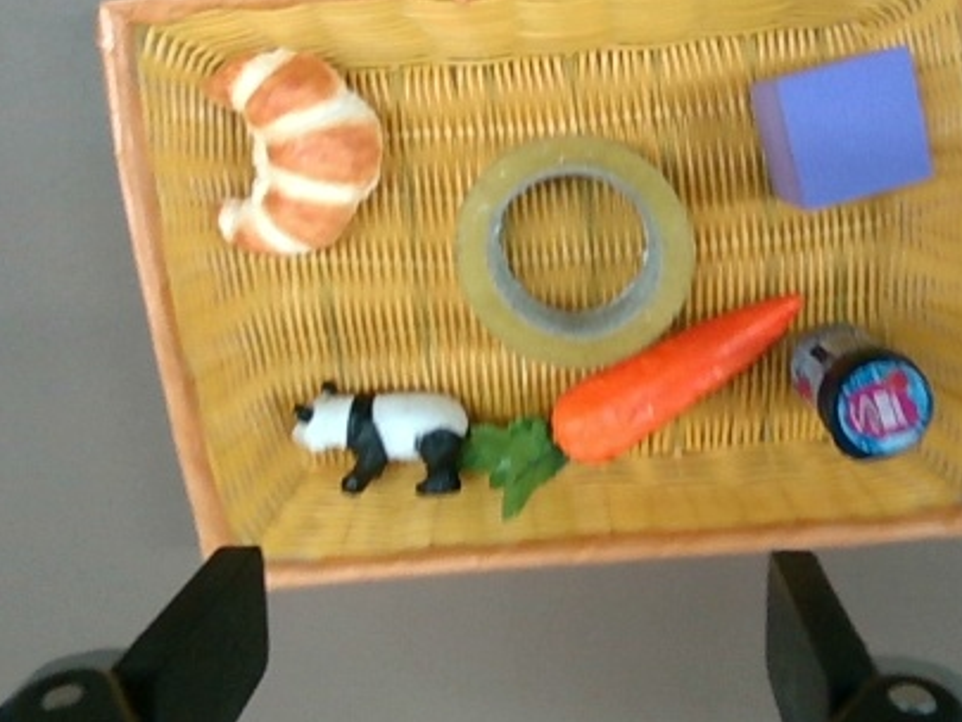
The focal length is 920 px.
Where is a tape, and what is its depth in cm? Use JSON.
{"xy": [599, 336], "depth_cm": 44.8}
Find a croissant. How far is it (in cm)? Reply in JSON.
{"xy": [314, 131], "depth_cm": 42.2}
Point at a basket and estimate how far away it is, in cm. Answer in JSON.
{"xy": [642, 48], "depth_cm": 46.4}
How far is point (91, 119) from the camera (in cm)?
46.9
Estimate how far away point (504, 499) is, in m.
0.457
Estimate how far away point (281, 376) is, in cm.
48.4
